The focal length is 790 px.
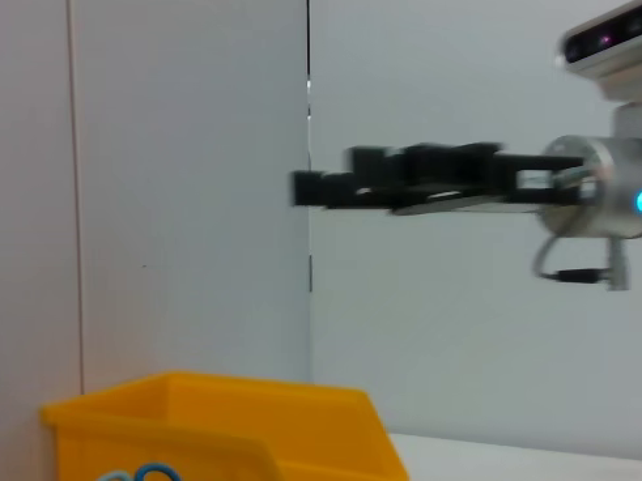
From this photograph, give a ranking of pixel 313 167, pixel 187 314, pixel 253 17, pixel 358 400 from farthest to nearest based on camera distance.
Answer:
pixel 313 167 → pixel 253 17 → pixel 187 314 → pixel 358 400

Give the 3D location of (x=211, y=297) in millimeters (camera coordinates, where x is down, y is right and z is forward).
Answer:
(53, -101, 732)

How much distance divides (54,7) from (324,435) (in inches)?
13.94

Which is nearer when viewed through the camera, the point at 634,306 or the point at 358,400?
the point at 358,400

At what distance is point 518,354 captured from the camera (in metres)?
0.853

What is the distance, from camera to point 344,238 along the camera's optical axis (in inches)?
36.09

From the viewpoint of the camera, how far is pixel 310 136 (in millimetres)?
922

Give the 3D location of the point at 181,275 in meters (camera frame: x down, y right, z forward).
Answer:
(0.030, -0.121, 0.686)

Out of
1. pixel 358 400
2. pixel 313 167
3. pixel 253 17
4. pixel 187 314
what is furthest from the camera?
pixel 313 167

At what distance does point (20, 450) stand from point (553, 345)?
54.6cm

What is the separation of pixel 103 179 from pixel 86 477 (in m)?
0.214

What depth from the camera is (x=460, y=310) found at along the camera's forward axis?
2.866 ft

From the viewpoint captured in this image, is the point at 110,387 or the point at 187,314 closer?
the point at 110,387

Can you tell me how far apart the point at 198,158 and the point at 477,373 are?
39.1cm

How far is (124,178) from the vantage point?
61.4 centimetres

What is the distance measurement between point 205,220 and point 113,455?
264mm

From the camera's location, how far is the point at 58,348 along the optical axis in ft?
1.806

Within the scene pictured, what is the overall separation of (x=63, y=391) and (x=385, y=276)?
17.13 inches

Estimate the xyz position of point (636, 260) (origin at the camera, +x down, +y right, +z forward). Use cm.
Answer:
(2.1, 31.3, 80.5)

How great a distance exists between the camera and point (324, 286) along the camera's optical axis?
931mm

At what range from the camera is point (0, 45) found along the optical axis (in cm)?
50.4

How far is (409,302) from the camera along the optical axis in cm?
89.5

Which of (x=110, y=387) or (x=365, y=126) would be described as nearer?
(x=110, y=387)
